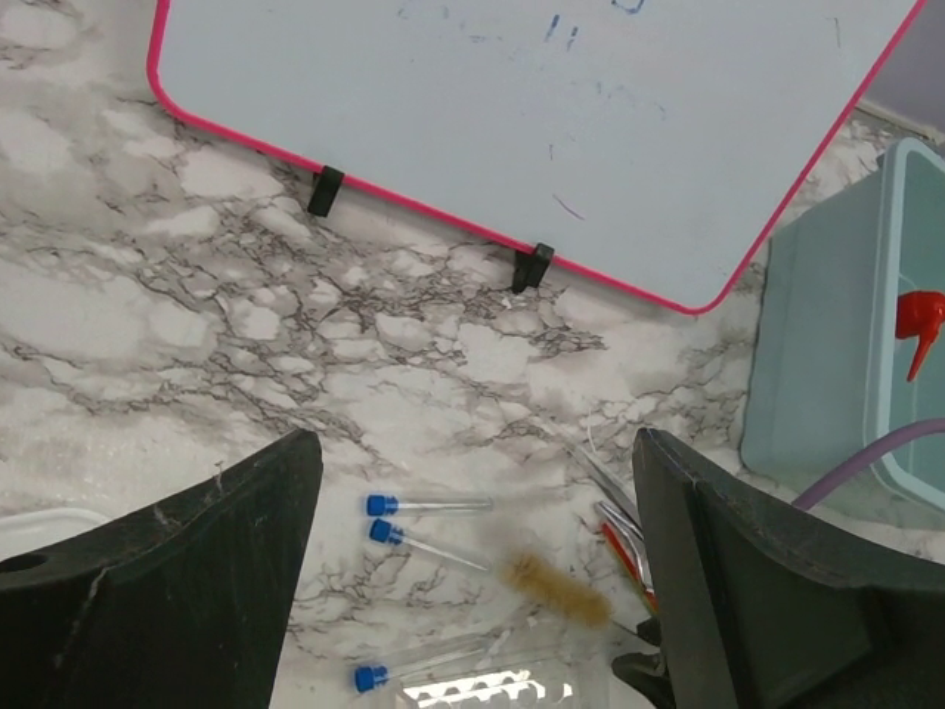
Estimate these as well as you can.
- gripper pushed 6 inches where it points... still short of the tan bristle brush @ <529, 575>?
= no
- What is the forward (approach-axis) distance from the jaw tips to the whiteboard @ <607, 129>, in inches? Leave out the unit.
= 11.9
- What distance lies between the teal bin @ <820, 355> and the tips of the gripper, in inches? Leave out the unit.
= 16.9
- how much to nudge the hand left or right for the whiteboard @ <607, 129>
Answer in inches.
= right: 2.9
- Tell me which way, left or right, the TCP should go for the tan bristle brush @ <529, 575>.
= right
